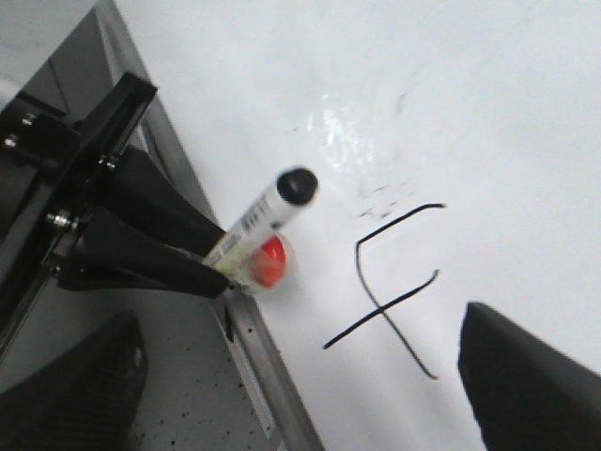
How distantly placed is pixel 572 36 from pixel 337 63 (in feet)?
0.422

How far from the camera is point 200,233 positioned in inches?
8.41

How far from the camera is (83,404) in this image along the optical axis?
83mm

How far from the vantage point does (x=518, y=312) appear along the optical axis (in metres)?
0.217

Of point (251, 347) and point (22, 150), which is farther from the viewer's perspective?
point (251, 347)

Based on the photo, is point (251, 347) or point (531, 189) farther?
point (251, 347)

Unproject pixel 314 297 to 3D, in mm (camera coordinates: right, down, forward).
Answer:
(6, 49, 274)

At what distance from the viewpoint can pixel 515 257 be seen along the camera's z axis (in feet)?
0.725

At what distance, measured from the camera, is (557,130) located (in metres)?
0.220

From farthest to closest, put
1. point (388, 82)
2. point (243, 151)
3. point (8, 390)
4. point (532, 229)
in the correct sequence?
point (243, 151)
point (388, 82)
point (532, 229)
point (8, 390)

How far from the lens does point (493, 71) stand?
0.787 ft

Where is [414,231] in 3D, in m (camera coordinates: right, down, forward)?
(0.060, 0.009, 0.249)

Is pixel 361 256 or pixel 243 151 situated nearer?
pixel 361 256

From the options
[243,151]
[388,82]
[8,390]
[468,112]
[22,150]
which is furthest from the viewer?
[243,151]

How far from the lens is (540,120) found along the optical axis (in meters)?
0.225

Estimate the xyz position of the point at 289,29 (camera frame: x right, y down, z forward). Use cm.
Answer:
(-1.0, -12.8, 31.8)

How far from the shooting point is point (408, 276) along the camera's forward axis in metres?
0.247

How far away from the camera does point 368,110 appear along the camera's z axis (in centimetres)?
27.5

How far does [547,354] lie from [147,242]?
15.4 centimetres

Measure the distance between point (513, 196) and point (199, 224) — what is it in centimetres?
15.1

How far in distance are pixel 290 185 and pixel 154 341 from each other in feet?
3.605

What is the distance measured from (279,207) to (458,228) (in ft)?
0.381

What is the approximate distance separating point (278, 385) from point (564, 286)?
0.163 m
